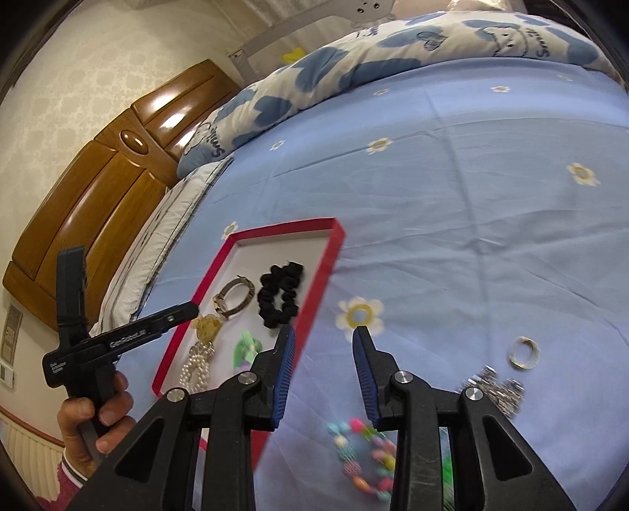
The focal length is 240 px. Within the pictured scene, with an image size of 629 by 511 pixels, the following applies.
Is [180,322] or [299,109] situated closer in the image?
[180,322]

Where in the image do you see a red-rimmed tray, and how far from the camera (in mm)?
(318,283), 241 mm

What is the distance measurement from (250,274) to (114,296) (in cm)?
53.1

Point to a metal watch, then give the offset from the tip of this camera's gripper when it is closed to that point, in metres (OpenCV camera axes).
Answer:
[234,300], offset (-0.120, 0.005, 0.194)

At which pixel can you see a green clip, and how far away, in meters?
[246,350], 0.235 meters

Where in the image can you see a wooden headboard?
(98, 196)

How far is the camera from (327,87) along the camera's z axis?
0.63 metres

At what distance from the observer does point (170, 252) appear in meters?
0.59

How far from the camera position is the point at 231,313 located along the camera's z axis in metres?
0.30

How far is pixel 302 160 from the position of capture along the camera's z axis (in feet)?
1.53

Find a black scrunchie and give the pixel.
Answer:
[280,294]

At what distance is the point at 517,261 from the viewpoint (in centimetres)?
16.2

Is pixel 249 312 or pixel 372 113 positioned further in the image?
pixel 372 113

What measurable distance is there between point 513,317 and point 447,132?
0.987ft

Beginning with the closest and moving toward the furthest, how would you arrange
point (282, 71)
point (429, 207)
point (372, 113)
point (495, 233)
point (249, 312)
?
point (495, 233), point (429, 207), point (249, 312), point (372, 113), point (282, 71)

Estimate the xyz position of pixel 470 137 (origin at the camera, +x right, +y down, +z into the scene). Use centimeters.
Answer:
(22.3, -19.6, 26.8)

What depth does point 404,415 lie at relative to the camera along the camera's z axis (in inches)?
2.47

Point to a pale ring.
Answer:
(524, 351)

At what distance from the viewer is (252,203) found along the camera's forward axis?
46.9 centimetres

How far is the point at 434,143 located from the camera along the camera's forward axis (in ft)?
0.98

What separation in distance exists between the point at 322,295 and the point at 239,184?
465mm

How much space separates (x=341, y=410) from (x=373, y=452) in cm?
4.6

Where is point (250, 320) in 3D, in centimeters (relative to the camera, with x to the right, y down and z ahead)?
(-8.5, 6.1, 28.4)
